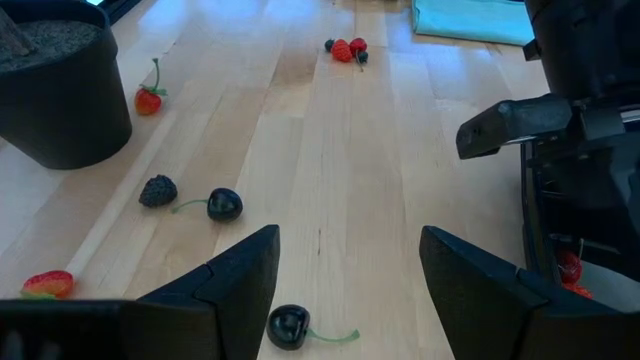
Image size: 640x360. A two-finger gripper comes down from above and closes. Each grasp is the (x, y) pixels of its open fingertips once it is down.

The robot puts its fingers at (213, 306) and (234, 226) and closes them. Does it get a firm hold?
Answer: No

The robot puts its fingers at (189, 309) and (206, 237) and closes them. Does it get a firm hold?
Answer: No

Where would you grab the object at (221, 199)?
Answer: [[210, 244], [233, 181]]

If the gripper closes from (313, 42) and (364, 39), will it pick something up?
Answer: No

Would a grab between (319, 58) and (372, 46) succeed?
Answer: Yes

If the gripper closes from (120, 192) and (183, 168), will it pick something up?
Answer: No

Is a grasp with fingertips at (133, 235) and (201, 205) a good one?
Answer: No

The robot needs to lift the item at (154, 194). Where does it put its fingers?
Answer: [[124, 224], [191, 173]]

